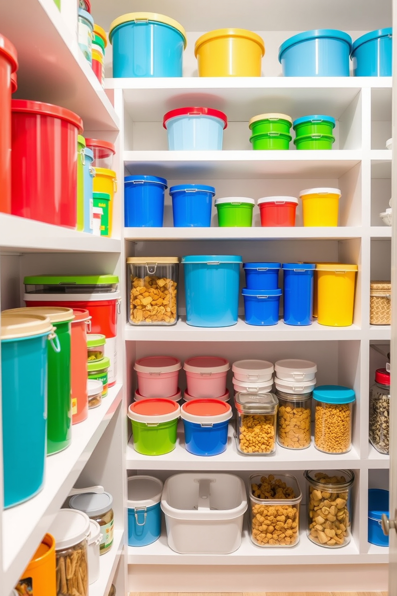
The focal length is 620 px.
The red plastic container @ x=45, y=162 length? (in centimeters) Number only.
Answer: 20
Width of the white plastic bin please. (in centimeters) Number only.
Answer: 26
longest dimension the clear container with snacks @ x=329, y=506
(in centimeters) Number only.
Answer: 22
Tell me the distance between the camera and the clear glass jar @ x=379, y=411. (in centimeters) Number only.
Answer: 171
How long is the orange container @ x=79, y=364, as best you can tell? (in centimeters) Number only.
Answer: 23
teleop here, will the clear container with snacks @ x=329, y=506 fit between the pads at 24 cm open? (yes/no)
Answer: yes
